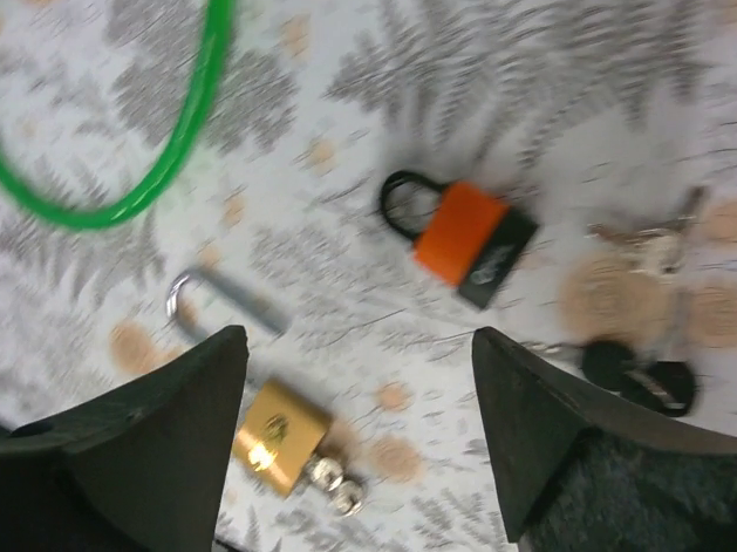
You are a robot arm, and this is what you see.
[INFO] the orange padlock at pixel column 469, row 246 lateral side: right
[INFO] TCP to the orange padlock at pixel column 469, row 246 along tool axis (inches): 2.7
